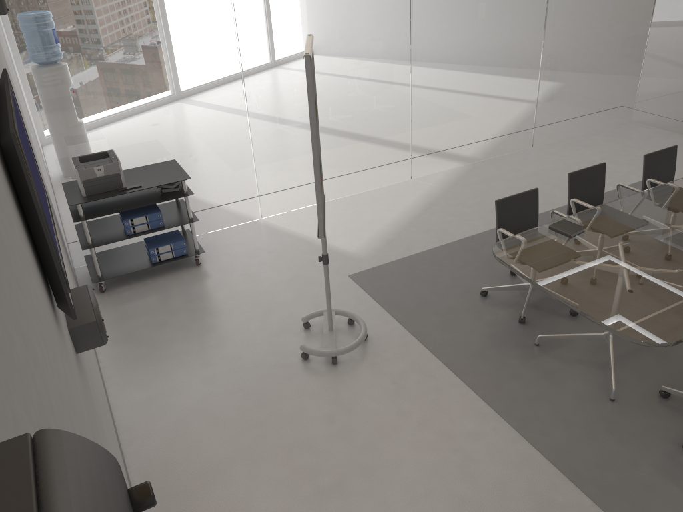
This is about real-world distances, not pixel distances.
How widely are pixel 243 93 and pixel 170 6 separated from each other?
971 mm

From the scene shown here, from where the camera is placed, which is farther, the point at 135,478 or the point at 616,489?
the point at 135,478

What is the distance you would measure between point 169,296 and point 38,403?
4.19 m

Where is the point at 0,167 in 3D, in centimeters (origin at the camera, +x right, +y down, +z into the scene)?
(-86, -23, 150)

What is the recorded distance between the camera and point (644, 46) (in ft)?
25.8

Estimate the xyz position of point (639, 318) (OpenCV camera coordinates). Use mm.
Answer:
(1609, 337, 3196)

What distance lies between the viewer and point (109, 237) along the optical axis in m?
5.02

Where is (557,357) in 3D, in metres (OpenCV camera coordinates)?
(1.48, 0.69, 4.05)

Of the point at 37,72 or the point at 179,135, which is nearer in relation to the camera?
the point at 37,72

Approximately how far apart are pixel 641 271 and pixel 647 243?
40 cm

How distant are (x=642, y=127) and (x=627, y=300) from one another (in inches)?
226

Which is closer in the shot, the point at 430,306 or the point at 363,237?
the point at 430,306

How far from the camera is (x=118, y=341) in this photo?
177 inches

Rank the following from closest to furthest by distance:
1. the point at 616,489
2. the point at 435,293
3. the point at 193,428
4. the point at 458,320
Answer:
the point at 616,489, the point at 193,428, the point at 458,320, the point at 435,293

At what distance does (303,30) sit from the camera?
5.60 metres

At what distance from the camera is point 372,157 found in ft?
21.5

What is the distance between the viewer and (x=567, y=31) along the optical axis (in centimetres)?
714

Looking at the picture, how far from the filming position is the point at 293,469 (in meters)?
3.34

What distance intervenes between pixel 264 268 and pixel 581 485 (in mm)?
3148

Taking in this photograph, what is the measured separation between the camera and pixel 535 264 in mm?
3743

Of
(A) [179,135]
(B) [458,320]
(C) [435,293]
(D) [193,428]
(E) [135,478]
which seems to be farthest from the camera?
(A) [179,135]

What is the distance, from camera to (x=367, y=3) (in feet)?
19.0

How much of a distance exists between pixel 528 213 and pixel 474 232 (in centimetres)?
113
